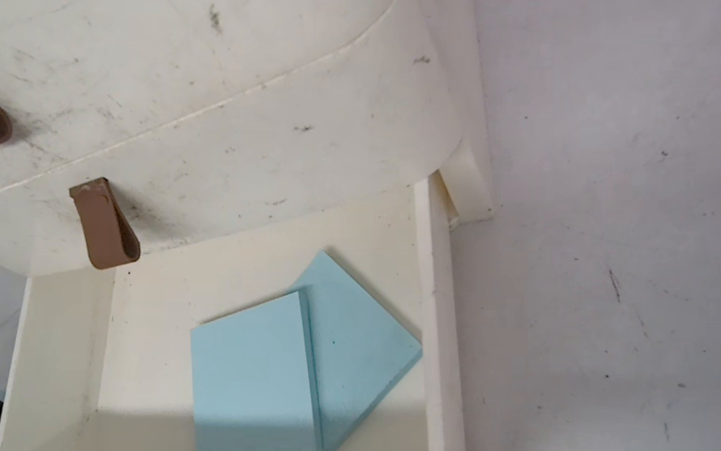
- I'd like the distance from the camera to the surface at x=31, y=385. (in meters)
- 0.279 meters.
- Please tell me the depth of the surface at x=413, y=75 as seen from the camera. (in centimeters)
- 18.3 centimeters.
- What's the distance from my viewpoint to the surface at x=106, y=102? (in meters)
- 0.168 meters.
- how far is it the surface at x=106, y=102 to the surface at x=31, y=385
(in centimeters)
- 20.0 centimeters.
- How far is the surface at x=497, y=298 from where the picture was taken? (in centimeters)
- 27.8 centimeters.
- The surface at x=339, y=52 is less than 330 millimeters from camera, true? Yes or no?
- Yes.
